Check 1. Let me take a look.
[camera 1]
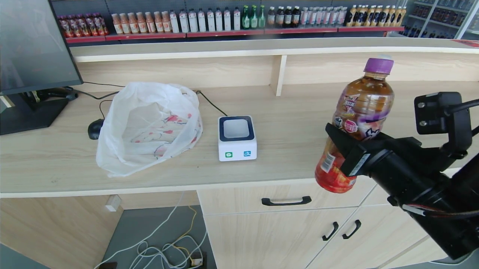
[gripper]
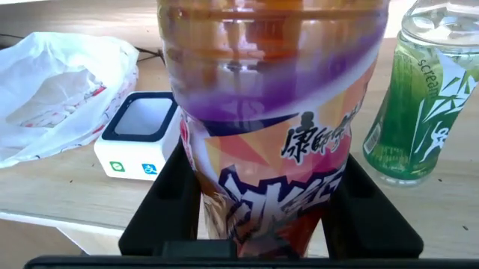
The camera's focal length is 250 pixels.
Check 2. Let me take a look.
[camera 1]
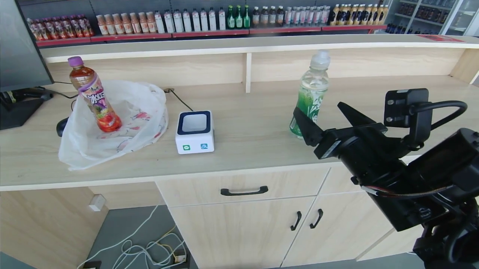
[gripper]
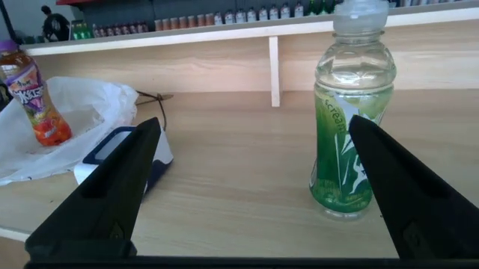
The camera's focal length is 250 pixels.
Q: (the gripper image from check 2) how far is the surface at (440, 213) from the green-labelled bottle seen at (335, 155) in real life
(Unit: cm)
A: 17.0 centimetres
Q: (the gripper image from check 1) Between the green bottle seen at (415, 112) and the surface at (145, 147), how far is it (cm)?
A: 27.6 centimetres
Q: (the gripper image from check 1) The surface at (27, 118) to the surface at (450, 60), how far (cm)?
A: 64.4 centimetres
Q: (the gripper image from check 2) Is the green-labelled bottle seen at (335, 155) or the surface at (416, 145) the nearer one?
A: the green-labelled bottle seen at (335, 155)
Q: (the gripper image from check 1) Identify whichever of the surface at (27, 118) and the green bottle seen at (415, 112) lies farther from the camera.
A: the surface at (27, 118)
